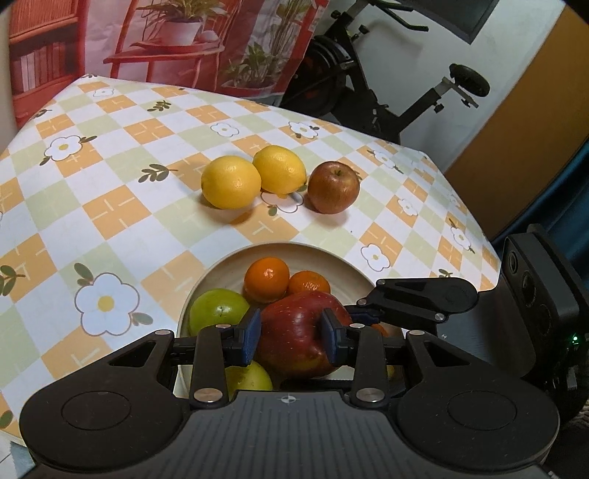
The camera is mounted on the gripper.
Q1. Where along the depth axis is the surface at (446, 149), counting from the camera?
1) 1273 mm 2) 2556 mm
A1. 1

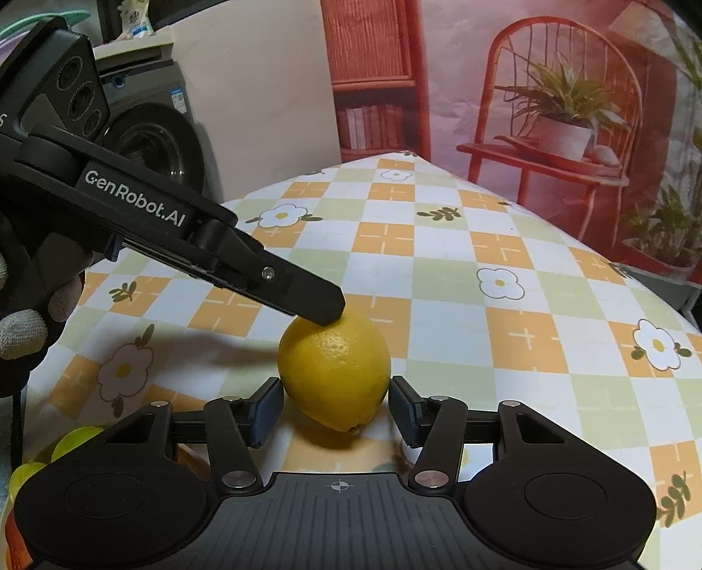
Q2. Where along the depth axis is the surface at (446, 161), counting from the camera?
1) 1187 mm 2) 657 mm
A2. 2

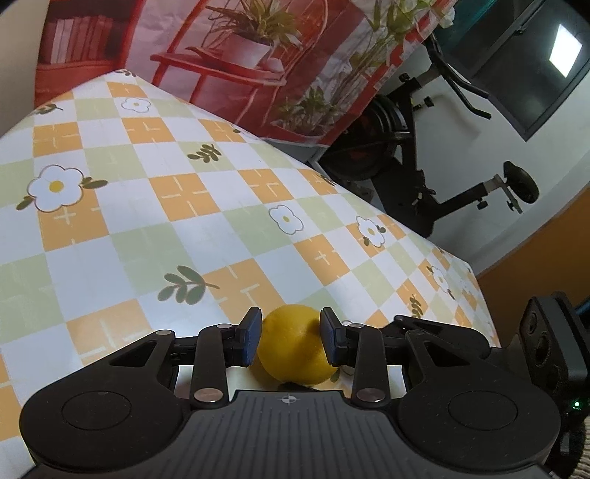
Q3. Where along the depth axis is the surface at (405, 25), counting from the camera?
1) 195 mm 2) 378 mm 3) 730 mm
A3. 3

